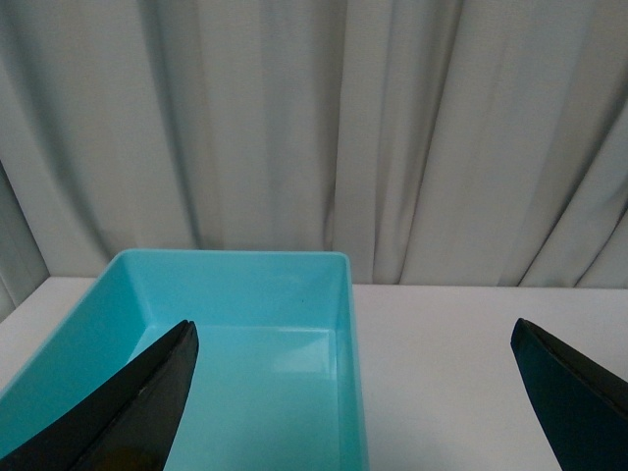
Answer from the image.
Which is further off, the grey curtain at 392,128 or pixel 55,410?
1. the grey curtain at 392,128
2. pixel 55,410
1
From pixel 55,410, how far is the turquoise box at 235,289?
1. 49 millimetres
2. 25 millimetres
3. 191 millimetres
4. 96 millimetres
3
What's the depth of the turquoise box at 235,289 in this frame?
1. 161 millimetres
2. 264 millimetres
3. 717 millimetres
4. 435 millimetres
4
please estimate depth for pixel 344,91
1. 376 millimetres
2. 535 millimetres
1
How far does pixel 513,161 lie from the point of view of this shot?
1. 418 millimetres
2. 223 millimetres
1
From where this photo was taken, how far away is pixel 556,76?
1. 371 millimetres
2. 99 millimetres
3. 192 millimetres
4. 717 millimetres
1
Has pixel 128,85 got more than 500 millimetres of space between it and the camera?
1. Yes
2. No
2
